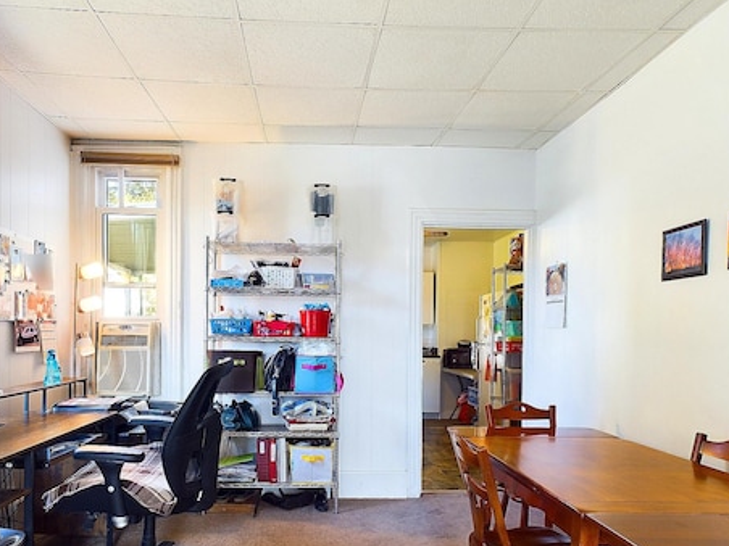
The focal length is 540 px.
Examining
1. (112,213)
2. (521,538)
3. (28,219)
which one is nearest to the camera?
(521,538)

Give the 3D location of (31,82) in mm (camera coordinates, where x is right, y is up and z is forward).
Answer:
(-1889, 1075, 2979)

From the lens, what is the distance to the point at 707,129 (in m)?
2.47

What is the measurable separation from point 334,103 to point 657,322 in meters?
2.15

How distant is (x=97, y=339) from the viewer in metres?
3.85

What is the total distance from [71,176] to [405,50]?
8.65 feet

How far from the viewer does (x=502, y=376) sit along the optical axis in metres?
4.97

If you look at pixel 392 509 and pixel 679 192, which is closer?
pixel 679 192

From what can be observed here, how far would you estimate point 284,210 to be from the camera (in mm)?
4076

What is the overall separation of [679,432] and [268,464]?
2416 millimetres

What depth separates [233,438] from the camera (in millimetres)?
3849

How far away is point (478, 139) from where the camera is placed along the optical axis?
4.02 metres

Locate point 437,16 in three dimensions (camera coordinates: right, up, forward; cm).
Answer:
(31, 112, 245)

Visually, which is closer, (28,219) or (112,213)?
(28,219)

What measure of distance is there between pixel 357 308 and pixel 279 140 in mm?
1374

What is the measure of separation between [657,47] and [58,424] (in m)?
3.39

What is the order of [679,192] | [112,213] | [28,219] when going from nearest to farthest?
[679,192], [28,219], [112,213]

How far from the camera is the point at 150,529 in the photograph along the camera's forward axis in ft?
7.99

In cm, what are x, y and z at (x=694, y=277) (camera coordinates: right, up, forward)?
(145, -3, 250)

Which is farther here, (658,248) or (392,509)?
(392,509)

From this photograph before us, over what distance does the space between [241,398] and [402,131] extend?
88.2 inches

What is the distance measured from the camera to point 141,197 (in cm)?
402

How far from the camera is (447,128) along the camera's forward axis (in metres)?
3.79
